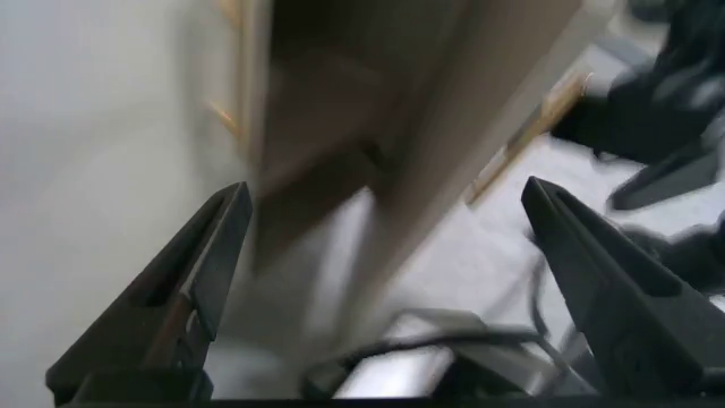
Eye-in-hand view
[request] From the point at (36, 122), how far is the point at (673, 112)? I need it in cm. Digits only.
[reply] 35.4
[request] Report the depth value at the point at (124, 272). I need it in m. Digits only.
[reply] 0.316
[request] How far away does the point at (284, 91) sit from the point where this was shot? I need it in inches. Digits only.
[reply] 21.1
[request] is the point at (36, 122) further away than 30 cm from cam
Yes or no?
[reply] no
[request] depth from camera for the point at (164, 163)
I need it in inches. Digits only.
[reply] 10.2
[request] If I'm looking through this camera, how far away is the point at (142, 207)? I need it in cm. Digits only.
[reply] 27.3
